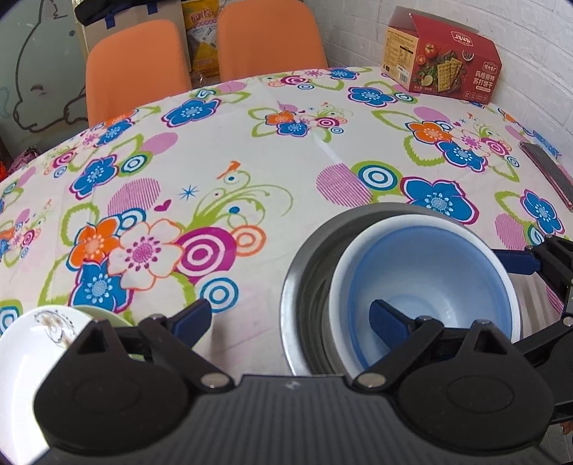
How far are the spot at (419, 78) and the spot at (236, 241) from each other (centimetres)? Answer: 43.2 centimetres
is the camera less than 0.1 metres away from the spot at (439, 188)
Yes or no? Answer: No
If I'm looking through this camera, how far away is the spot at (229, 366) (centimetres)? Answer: 14.5 centimetres
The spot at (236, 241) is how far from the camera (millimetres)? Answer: 201 millimetres
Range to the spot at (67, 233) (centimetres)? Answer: 20.4 centimetres
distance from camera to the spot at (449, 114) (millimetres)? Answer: 358 millimetres
